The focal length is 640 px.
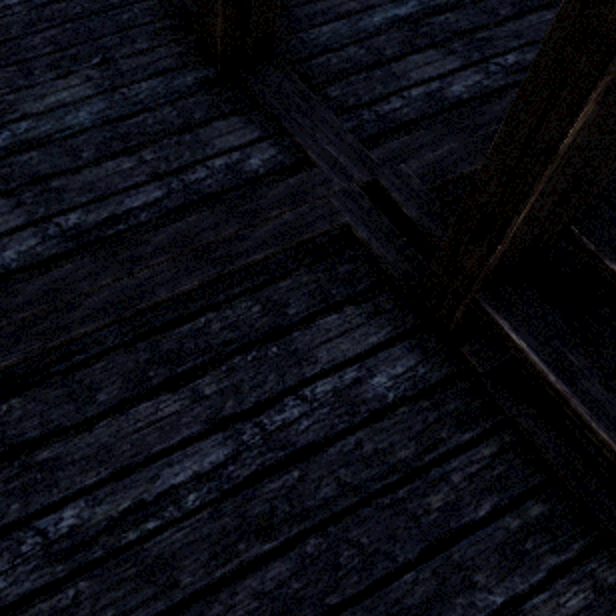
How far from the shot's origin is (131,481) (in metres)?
2.13

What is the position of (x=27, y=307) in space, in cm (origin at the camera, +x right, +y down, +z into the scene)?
(-111, 0, 239)

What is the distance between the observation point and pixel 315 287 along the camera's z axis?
8.78 feet

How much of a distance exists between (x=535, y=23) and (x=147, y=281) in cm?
281

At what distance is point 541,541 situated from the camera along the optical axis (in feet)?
7.42

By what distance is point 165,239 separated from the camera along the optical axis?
266 cm

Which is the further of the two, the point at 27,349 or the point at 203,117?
the point at 203,117

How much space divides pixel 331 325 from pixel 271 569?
0.94 metres

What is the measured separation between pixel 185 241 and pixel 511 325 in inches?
50.6

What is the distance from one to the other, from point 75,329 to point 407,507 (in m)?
1.34

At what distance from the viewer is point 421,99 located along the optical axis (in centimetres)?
341

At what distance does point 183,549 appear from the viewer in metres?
2.05

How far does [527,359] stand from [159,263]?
140cm

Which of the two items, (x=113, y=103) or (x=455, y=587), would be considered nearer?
(x=455, y=587)

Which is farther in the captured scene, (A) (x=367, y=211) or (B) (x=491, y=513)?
(A) (x=367, y=211)

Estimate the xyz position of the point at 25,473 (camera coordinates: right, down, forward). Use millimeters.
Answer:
(-970, 566, 2082)

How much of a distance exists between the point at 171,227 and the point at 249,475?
1.11 m

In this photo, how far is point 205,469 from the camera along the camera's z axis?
2.20 metres

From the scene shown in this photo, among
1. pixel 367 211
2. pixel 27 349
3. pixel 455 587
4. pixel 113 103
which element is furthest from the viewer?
pixel 113 103

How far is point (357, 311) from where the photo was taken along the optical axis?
2.64 m

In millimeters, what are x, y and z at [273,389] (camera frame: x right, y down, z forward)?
(-143, 295, 2400)

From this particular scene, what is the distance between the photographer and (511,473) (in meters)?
2.37

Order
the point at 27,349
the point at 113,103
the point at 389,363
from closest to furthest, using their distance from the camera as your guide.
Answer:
the point at 27,349, the point at 389,363, the point at 113,103
